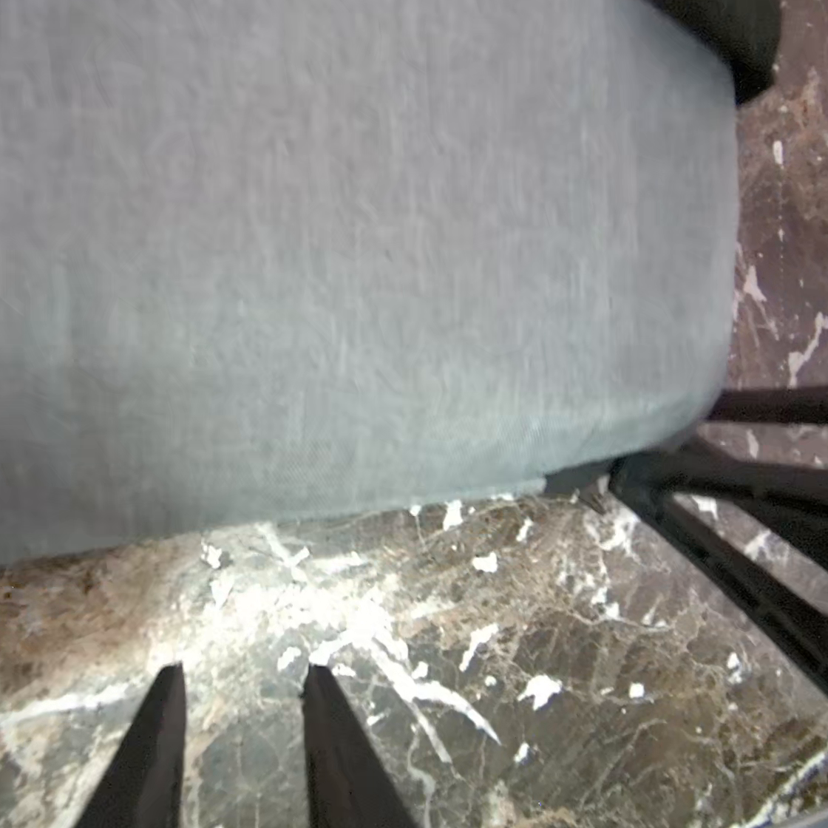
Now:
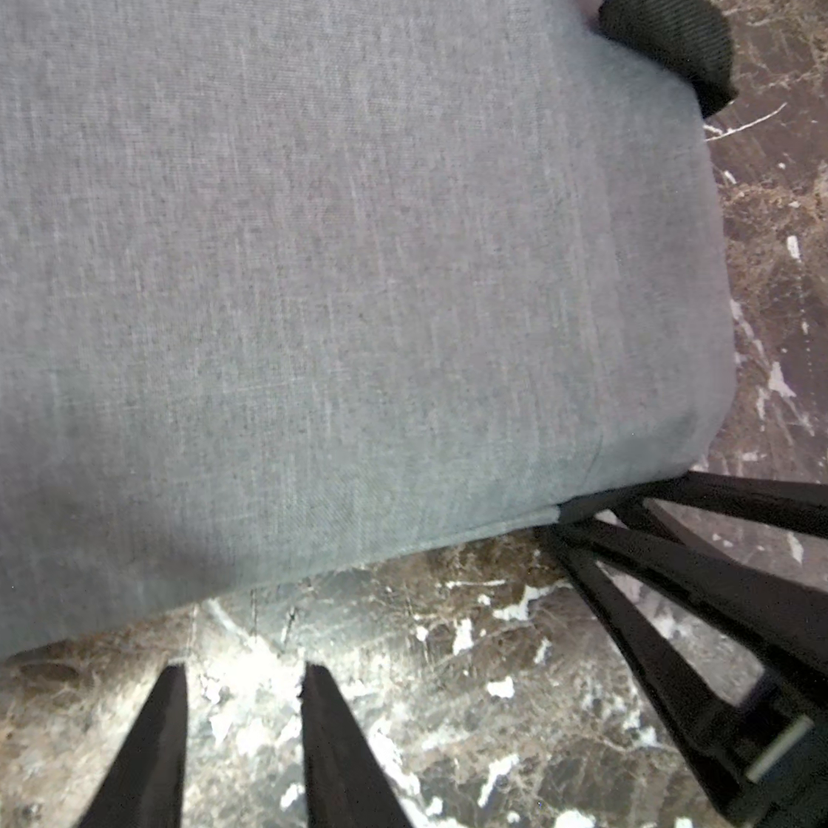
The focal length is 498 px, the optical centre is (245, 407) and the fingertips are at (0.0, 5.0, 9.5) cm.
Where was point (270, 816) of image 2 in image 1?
[268, 676]
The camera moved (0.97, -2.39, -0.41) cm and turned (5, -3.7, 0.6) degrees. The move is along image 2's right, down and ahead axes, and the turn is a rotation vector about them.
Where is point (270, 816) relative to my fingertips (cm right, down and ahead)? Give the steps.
In image 1: (268, 676)
Lens distortion: small, but non-square pixels can throw off triangulation
Depth ≈ 14.6 cm
Right of the camera ≈ 0.8 cm
Down from the camera ≈ 11.3 cm
Offset = (right, down, depth) − fingertips = (0.8, 11.3, 14.6) − (0.0, 5.0, 9.5) = (0.8, 6.3, 5.1) cm
Would the fingertips close on that exact spot? no
